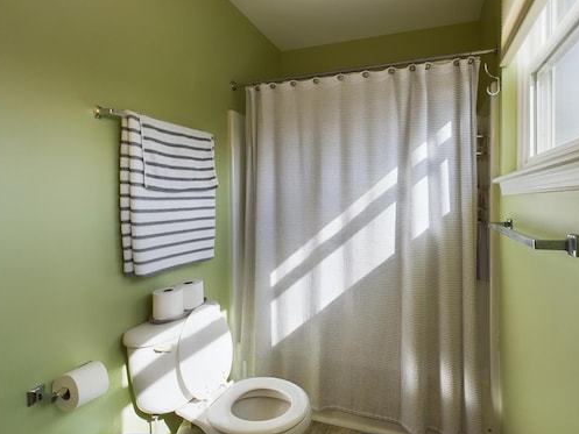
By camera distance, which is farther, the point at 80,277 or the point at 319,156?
the point at 319,156

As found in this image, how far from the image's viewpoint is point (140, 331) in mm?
1374

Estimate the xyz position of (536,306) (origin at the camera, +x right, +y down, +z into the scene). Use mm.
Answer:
(823, 298, 955)

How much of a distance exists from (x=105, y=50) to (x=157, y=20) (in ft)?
1.15

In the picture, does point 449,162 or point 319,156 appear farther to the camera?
point 319,156

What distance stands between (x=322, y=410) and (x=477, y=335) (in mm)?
978

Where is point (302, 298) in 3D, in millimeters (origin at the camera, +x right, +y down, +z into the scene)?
(88, 472, 1830)

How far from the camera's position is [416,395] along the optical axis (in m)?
1.57

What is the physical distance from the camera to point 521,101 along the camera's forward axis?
45.8 inches

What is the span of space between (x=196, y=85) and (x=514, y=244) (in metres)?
1.71

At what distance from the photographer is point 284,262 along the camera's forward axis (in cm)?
185

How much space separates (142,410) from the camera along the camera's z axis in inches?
54.8

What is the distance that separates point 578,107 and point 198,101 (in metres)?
1.62

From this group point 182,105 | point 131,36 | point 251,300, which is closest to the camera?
point 131,36

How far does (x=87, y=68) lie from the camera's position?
1200 millimetres

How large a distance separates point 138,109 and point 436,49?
192 cm

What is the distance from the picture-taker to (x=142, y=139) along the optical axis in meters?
1.33

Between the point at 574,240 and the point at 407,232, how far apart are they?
890 millimetres

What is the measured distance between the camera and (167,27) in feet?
4.93

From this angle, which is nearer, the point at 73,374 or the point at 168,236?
the point at 73,374

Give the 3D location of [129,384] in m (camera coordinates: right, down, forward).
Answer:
(-0.65, 0.70, 1.41)

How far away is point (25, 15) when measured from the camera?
3.37ft

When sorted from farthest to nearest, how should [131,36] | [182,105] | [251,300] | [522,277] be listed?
[251,300]
[182,105]
[131,36]
[522,277]
